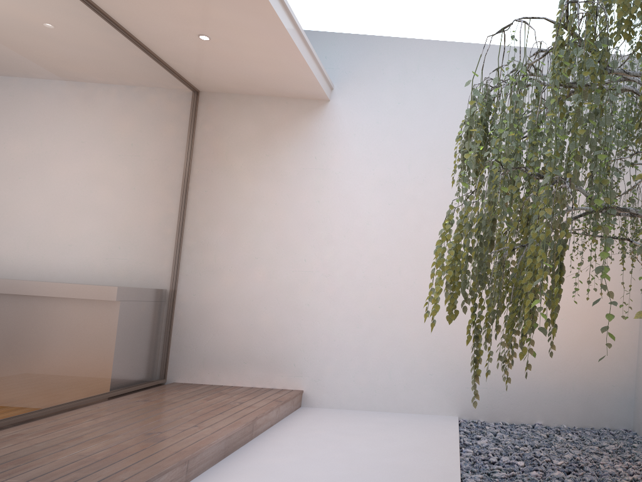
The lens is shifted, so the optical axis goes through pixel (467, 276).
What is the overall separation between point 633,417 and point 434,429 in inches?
68.1

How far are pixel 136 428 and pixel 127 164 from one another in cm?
186

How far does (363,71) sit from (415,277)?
6.04ft

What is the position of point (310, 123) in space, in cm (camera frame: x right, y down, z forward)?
(-139, -131, 451)

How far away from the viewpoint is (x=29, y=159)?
9.24ft

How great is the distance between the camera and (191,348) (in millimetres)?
4386

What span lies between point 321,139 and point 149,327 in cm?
200

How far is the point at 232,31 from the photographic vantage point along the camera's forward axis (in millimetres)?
3415

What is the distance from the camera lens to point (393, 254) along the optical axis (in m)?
4.47

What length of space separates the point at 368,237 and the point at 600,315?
2093mm

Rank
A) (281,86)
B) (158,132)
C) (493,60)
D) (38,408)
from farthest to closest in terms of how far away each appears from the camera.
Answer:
(493,60), (281,86), (158,132), (38,408)

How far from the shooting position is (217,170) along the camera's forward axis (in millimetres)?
4466

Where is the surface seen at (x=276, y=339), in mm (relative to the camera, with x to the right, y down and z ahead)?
(-1601, 527, 4408)

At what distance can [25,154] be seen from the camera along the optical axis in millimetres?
2790

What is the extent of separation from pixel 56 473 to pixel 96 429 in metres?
0.74

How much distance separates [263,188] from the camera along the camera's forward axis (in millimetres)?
4470

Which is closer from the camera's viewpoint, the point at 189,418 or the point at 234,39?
the point at 189,418

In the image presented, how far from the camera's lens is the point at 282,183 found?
14.7ft

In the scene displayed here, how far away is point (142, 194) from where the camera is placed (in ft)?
12.6

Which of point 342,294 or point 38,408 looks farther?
point 342,294

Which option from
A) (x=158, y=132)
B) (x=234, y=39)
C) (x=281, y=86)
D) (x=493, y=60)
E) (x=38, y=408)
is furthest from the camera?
(x=493, y=60)

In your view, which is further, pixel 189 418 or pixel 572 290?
pixel 572 290

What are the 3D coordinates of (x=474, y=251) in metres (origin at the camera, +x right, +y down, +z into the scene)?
(0.01, -0.08, 1.61)
